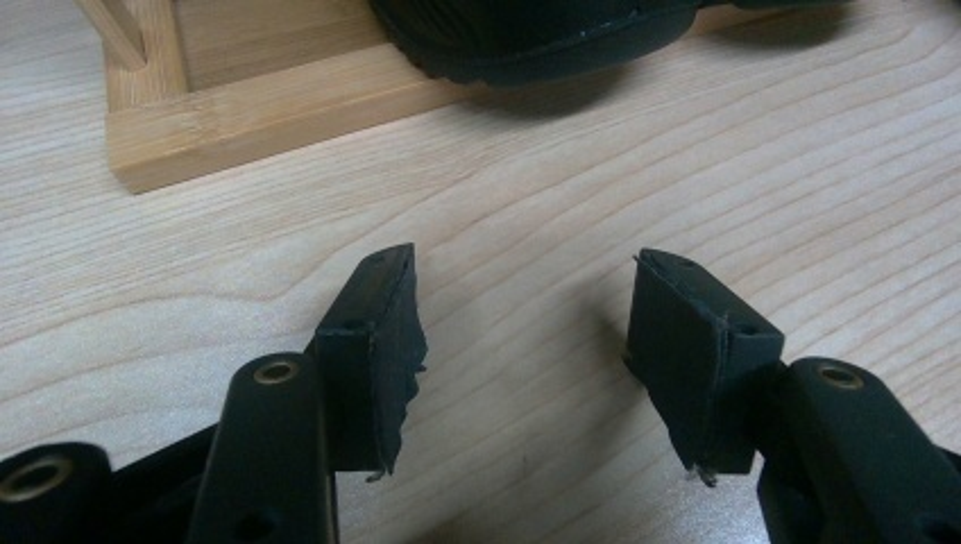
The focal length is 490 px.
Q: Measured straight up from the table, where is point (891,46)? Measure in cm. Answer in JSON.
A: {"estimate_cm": 0.0}
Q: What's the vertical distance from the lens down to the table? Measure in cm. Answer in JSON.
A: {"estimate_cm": 10.2}
